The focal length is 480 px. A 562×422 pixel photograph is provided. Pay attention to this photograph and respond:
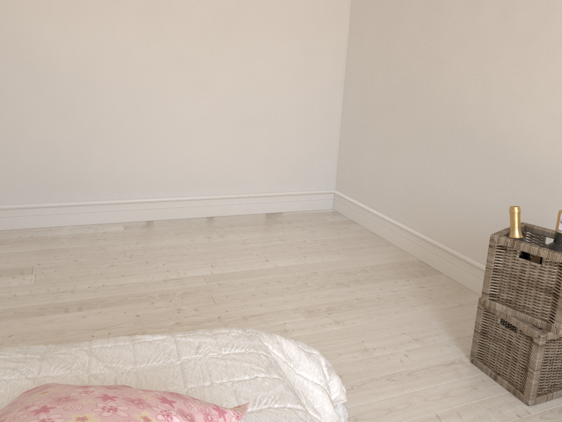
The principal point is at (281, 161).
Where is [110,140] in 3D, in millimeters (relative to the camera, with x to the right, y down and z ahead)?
(-1094, -140, 3109)

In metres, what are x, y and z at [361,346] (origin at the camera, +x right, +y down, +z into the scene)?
(0.32, 0.74, 1.94)

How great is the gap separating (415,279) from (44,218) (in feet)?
7.44

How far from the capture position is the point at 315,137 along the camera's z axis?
3.69 metres

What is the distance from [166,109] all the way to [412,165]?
1.63 metres

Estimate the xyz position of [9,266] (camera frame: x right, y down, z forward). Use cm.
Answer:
(-138, 53, 247)

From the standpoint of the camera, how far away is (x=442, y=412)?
5.19 feet

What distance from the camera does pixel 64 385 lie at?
683 mm

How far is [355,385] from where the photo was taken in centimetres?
170

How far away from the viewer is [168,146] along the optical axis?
3264 mm

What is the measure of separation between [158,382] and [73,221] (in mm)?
2501

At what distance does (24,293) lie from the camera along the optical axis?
2.20m

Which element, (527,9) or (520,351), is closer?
(520,351)

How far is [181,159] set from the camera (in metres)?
3.32

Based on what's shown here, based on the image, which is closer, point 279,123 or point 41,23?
point 41,23

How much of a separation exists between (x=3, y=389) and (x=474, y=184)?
2.26 metres

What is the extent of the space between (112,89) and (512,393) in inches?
104

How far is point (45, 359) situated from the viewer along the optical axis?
891mm

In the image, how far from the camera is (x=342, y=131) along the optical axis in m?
3.73

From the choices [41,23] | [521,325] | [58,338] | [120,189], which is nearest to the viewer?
[521,325]

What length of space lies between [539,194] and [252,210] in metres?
1.98

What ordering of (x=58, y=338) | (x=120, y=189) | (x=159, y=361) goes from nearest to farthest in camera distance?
(x=159, y=361) < (x=58, y=338) < (x=120, y=189)

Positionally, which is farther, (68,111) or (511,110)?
(68,111)
